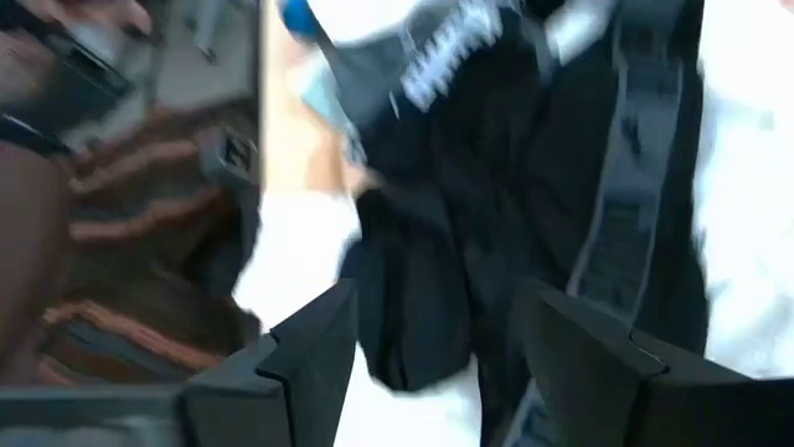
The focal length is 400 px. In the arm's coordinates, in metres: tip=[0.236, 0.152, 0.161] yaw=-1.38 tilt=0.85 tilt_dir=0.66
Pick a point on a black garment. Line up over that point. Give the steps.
Black garment: pixel (498, 162)
Going straight down, the gripper lands at: (545, 342)
Offset right in the picture ~ -0.012 m
Offset up in the picture ~ 0.113 m
Picture right, in the arm's axes = (cos(yaw), sin(yaw)) = (cos(-1.38), sin(-1.38)) = (0.190, -0.982)
Picture up, in the arm's axes = (-sin(yaw), cos(yaw)) = (0.982, 0.190)
Move = offset right * picture right + offset up * picture up = -0.012 * (0.190, -0.982) + 0.113 * (0.982, 0.190) = (0.109, 0.033) m
Target = tip + move = (0.236, 0.152) + (0.109, 0.033) = (0.345, 0.185) m
Distance to move = sqrt(0.109**2 + 0.033**2) = 0.114 m
Lined up already (within 0.02 m)? 0.114 >= 0.02, so no
